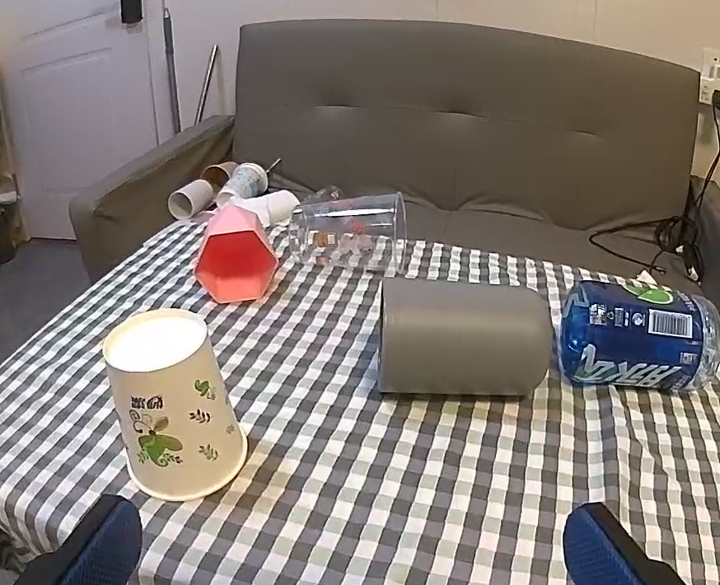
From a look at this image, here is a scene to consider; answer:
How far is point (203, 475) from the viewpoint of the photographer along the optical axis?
240 mm

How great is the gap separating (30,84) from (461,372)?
1973 millimetres

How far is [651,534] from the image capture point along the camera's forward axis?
0.708 feet

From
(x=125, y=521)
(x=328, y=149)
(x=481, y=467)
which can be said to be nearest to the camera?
(x=125, y=521)

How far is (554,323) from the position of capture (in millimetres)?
394

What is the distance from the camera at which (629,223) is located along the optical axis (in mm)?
1093

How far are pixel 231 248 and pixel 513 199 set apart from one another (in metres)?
0.92

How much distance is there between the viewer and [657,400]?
311 millimetres

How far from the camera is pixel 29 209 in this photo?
180.0 centimetres

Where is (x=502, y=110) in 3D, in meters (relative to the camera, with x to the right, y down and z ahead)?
(0.331, -0.432, 1.109)

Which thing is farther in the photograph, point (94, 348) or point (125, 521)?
point (94, 348)

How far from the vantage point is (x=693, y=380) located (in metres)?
0.29

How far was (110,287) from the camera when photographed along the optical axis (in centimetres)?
44.1

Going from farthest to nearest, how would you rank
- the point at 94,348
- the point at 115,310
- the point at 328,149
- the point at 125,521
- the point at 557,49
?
the point at 328,149 > the point at 557,49 > the point at 115,310 > the point at 94,348 > the point at 125,521

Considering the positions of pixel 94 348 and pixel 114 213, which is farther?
pixel 114 213

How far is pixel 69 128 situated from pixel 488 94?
1423 mm

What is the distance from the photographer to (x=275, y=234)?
53.4 centimetres

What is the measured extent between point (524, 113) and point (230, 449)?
3.548 feet

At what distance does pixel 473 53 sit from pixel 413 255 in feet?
2.70

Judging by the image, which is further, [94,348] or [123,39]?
[123,39]

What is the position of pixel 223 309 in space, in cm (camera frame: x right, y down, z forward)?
(-11.2, 1.3, 40.8)

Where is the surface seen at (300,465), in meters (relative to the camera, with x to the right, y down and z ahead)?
(-0.033, 0.094, 0.266)

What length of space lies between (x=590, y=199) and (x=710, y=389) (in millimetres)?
880
